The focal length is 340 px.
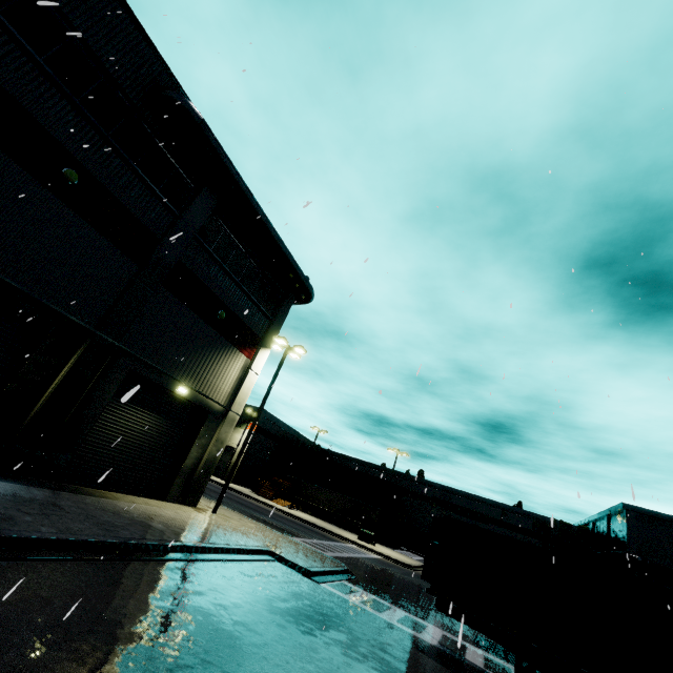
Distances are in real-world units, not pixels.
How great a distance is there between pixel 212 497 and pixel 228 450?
25.1 metres

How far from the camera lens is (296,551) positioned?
15.6 metres

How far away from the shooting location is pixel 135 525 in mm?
10055

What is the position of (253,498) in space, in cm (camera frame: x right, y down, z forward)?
(-912, 1795, 3719)

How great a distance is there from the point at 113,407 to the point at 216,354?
509 centimetres

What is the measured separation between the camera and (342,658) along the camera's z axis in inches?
286

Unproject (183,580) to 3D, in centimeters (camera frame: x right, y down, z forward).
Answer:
(-369, 590, 812)

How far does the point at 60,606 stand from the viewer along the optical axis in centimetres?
532

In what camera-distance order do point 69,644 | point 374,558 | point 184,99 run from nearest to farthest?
point 69,644
point 184,99
point 374,558

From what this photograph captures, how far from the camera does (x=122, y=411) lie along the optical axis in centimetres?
1373

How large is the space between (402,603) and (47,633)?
14555 mm

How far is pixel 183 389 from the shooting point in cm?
1558

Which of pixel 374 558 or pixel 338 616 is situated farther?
pixel 374 558

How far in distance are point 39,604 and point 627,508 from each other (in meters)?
64.2

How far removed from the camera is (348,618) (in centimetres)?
1002

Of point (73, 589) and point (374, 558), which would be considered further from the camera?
point (374, 558)

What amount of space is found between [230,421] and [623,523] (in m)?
60.6

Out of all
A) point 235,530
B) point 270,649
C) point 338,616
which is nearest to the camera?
point 270,649

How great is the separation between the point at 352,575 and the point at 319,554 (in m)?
1.95

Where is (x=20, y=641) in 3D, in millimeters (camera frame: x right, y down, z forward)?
(-4017, 3883, 4277)

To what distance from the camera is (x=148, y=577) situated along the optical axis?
7562mm

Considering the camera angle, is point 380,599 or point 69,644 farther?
point 380,599

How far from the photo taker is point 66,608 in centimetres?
533
